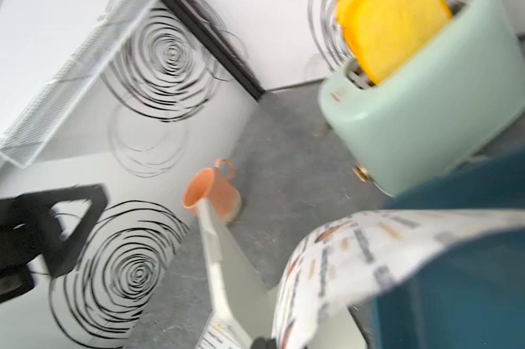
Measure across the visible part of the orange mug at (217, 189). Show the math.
Physical size ≈ 11.0 cm
Opposite edges: (190, 182), (239, 195)
Size in pixels = √((239 - 190)² + (195 - 182)²) = 51 px
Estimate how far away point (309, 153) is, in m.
0.696
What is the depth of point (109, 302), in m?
0.789
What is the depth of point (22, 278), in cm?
25.0
